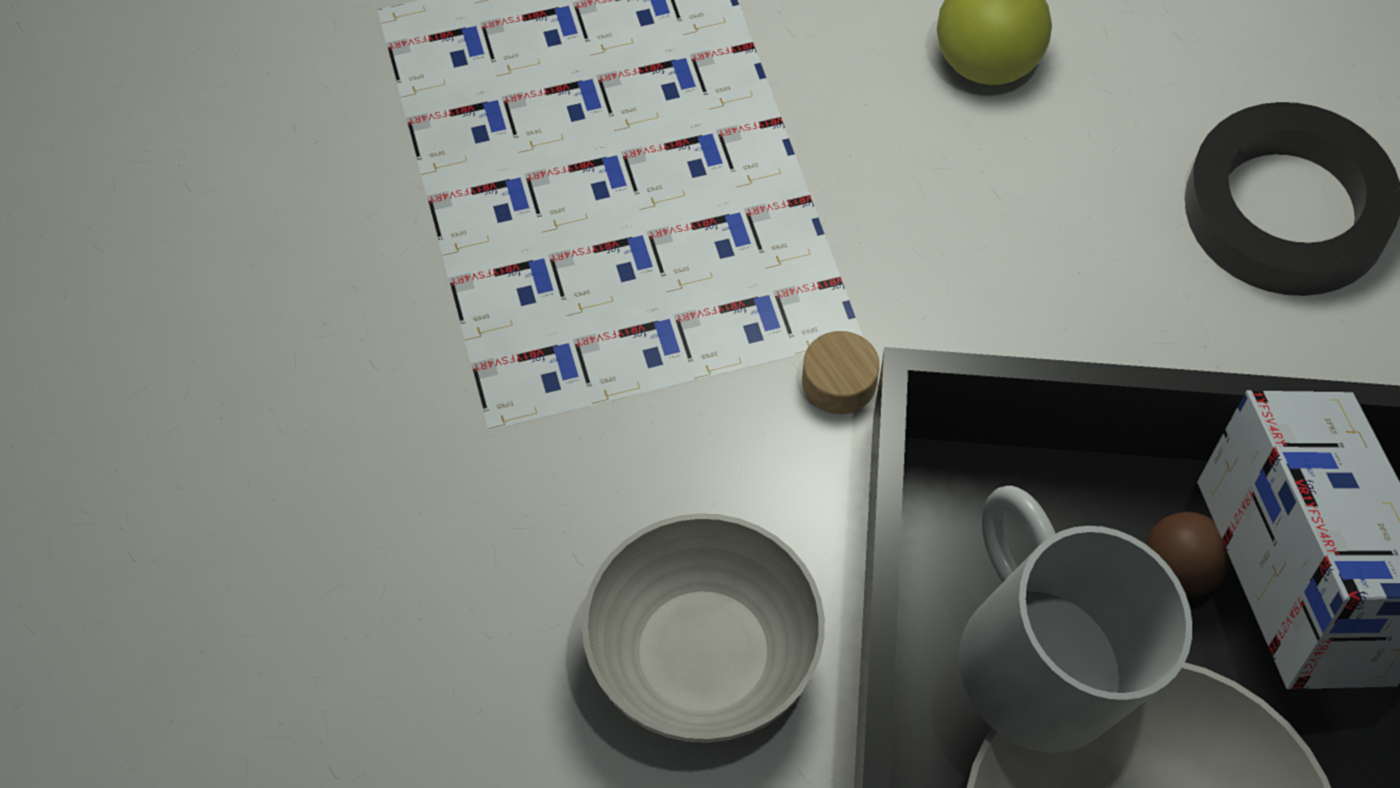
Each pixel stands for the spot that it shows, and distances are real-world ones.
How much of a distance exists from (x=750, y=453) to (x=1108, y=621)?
21.6 cm

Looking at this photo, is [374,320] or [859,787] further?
[374,320]

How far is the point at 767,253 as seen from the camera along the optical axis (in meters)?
1.161

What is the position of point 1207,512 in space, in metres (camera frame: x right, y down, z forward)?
(0.264, 0.062, 1.081)

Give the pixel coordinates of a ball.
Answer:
(1191, 551)

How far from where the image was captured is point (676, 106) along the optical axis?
3.971 ft

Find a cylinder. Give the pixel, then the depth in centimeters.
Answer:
[840,372], 110.1 centimeters

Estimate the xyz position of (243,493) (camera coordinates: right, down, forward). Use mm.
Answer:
(-239, 52, 1088)

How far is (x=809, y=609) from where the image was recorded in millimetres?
1026

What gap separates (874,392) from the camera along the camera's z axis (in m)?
1.115

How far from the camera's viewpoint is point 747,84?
1.218 meters

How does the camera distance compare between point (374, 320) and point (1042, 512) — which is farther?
point (374, 320)

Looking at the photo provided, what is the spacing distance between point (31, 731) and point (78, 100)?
387 mm

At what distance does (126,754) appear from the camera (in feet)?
3.343

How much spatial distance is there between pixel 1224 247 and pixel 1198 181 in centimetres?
4.2

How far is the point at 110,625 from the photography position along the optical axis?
105.2cm

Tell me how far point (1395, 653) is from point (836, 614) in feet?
0.884

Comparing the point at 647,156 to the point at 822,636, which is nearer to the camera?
the point at 822,636

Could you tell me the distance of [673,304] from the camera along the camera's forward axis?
3.756 ft
